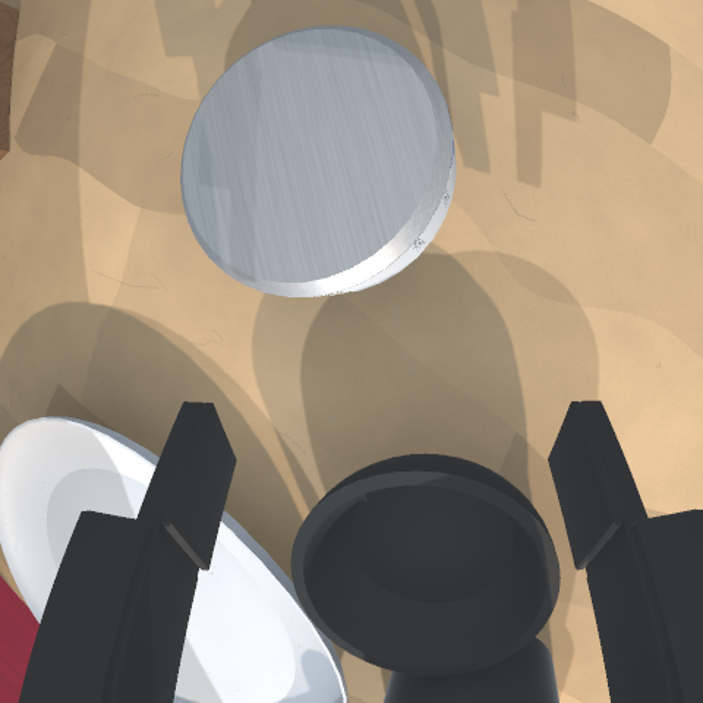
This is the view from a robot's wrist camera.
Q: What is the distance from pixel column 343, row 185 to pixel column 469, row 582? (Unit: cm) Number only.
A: 14.7
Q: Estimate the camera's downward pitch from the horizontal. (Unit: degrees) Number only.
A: 72
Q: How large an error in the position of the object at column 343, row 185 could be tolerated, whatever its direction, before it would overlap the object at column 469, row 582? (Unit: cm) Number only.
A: 5.2
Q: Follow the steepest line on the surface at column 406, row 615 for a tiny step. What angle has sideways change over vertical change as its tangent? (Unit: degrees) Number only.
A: 26
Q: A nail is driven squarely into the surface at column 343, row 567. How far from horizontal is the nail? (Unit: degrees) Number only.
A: 26
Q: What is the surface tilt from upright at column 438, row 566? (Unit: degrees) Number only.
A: 90
